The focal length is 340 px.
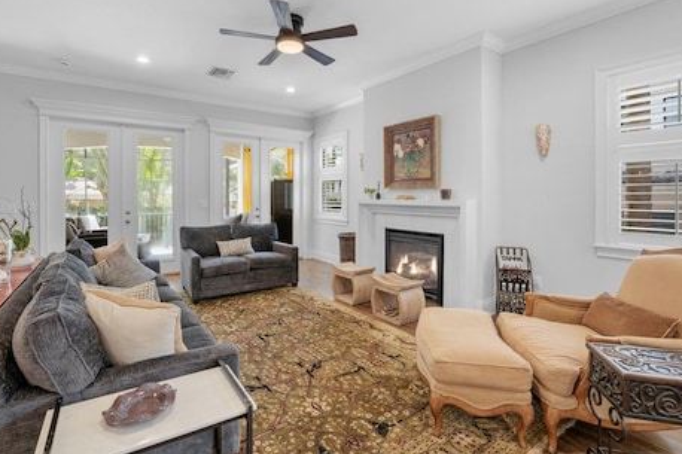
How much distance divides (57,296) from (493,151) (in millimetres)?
3840

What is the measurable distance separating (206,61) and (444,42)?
272cm

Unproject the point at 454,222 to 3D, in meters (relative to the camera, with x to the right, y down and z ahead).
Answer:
(1.16, -0.07, 3.77)

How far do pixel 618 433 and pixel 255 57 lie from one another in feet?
14.2

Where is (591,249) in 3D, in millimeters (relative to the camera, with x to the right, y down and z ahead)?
(2214, 174, 3336)

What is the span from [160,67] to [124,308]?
3.77m

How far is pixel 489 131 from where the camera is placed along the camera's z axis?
145 inches

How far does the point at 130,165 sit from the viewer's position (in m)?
4.79

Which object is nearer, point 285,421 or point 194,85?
point 285,421

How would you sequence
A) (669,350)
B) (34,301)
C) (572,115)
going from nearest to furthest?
1. (34,301)
2. (669,350)
3. (572,115)

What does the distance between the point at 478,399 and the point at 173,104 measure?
17.4 feet

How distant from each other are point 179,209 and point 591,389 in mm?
5211

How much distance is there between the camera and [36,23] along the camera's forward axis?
9.24 feet

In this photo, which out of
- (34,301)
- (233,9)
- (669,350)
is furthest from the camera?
(233,9)

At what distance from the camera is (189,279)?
3.89 metres

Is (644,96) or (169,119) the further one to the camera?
(169,119)

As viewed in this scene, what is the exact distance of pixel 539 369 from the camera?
1889 mm

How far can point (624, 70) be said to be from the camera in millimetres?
3028

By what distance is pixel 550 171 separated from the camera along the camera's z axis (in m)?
3.52

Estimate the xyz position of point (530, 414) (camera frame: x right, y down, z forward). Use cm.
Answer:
(92, 92, 189)

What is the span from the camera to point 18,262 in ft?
8.35

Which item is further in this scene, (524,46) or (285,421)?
(524,46)

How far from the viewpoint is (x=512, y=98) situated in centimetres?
371
